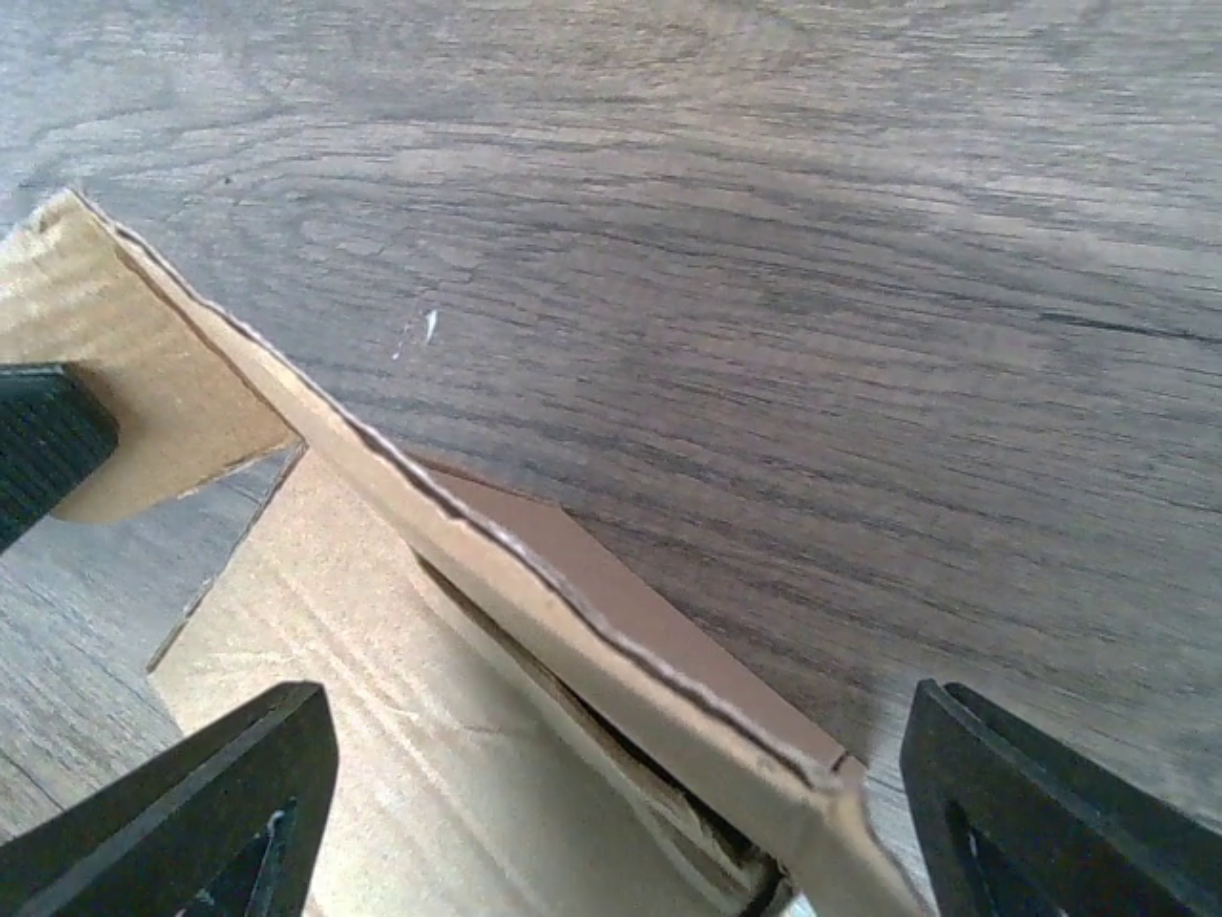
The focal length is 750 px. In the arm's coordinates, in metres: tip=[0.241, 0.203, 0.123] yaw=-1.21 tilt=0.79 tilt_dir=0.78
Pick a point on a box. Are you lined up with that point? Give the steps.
Box: pixel (558, 749)
Going straight down, the gripper lands at: (774, 697)
Error right in the image ≈ -0.013 m
Error up in the image ≈ -0.005 m
Image right, in the arm's axes = (cos(yaw), sin(yaw)) = (cos(-1.21), sin(-1.21)) = (0.353, -0.936)
Image up, in the arm's axes = (-sin(yaw), cos(yaw)) = (0.936, 0.353)
Move = error right · image right + error up · image up = -0.013 · (0.353, -0.936) + (-0.005) · (0.936, 0.353) = (-0.009, 0.010) m
Target = tip + move = (0.241, 0.203) + (-0.009, 0.010) = (0.232, 0.213) m
Distance to move = √((-0.009)² + 0.010²) = 0.013 m
Lined up (within 0.02 m)? 0.013 < 0.02, so yes
